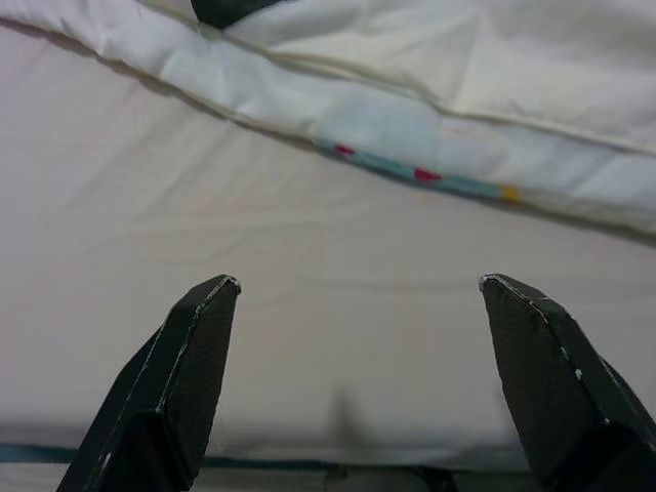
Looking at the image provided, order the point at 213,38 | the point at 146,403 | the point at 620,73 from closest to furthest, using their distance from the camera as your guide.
the point at 146,403, the point at 620,73, the point at 213,38

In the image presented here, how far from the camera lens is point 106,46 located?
0.26 metres

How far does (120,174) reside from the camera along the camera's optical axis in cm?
24.4

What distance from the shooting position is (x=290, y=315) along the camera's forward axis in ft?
0.70

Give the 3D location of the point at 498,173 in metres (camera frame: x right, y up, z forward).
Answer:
(0.085, 0.037, 0.212)

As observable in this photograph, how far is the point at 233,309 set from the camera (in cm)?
10.7

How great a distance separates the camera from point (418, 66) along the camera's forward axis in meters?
0.21

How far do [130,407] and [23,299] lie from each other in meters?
0.21

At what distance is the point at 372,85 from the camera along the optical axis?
0.22 meters

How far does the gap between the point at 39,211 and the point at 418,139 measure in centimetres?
21.9

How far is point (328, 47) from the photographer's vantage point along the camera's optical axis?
0.708 feet

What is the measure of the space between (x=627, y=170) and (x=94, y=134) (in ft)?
0.97

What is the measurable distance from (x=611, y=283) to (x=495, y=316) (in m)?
0.15

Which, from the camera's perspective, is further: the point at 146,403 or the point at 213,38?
the point at 213,38

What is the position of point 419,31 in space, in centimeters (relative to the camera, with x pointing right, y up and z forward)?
(4.4, 11.0, 21.1)

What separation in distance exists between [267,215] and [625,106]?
0.18m

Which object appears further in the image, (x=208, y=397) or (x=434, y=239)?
(x=434, y=239)

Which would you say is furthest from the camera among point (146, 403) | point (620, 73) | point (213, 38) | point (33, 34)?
point (33, 34)

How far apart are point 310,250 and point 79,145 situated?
15.9 cm

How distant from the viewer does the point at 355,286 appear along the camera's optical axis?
217 mm

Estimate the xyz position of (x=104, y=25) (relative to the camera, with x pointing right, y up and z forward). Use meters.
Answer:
(-0.143, 0.138, 0.256)

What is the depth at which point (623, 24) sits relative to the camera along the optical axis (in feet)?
0.64

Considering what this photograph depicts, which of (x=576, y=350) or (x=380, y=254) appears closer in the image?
(x=576, y=350)
